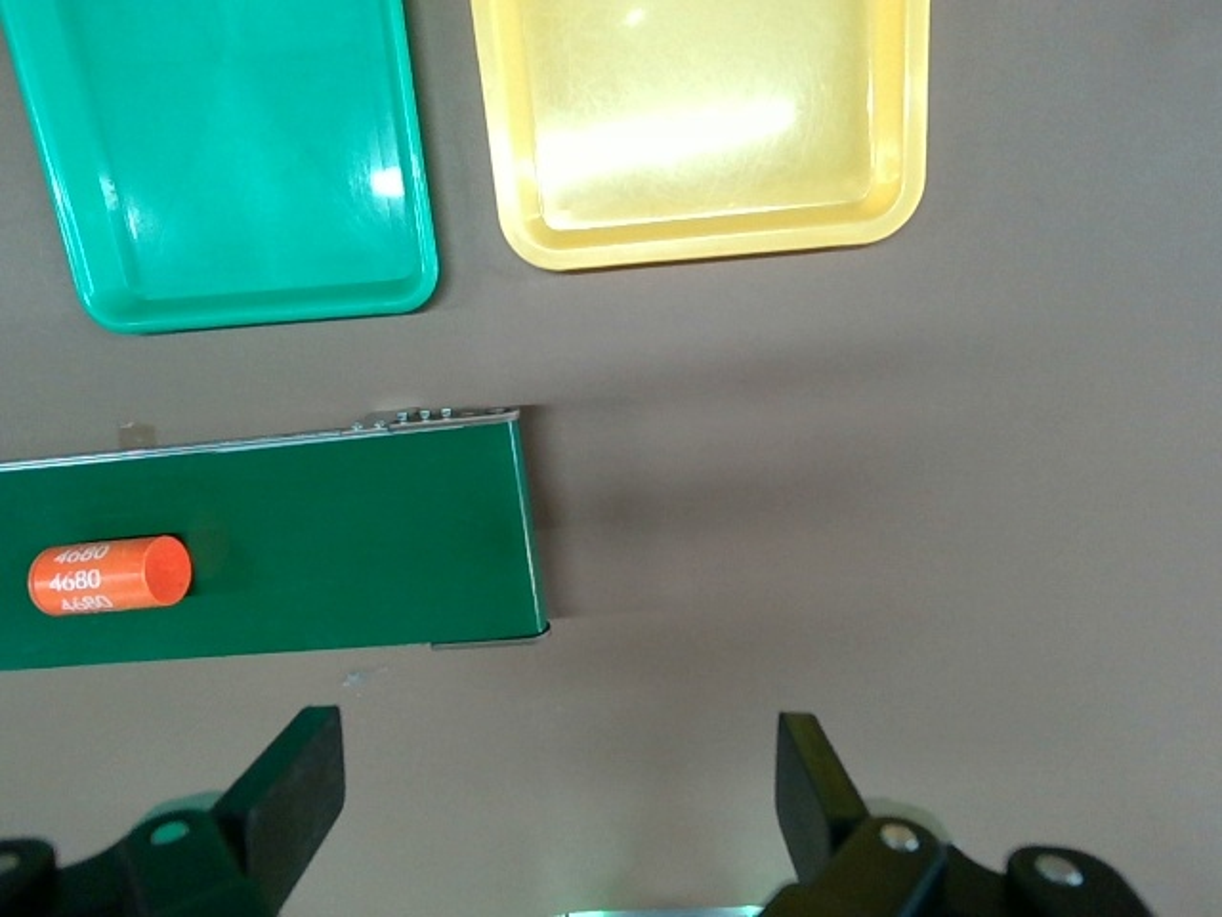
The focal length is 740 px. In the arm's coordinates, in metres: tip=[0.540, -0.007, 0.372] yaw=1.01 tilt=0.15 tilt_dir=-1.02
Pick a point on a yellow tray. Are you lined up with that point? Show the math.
Yellow tray: at (663, 128)
Where the gripper would land: (629, 415)
Gap right in the image ≈ 0.023 m
Gap up in the image ≈ 0.188 m
Image right, in the arm's axes = (cos(yaw), sin(yaw)) = (cos(1.01), sin(1.01)) = (0.532, 0.847)
Image up, in the arm's axes = (-sin(yaw), cos(yaw)) = (-0.847, 0.532)
Move = gap right × image right + gap up × image up = 0.023 × (0.532, 0.847) + 0.188 × (-0.847, 0.532) = (-0.147, 0.119) m
Target = tip + move = (0.540, -0.007) + (-0.147, 0.119) = (0.393, 0.112) m
Length of the move = √((-0.147)² + 0.119²) = 0.189 m
Lined up (within 0.02 m)? 0.189 ≥ 0.02, so no
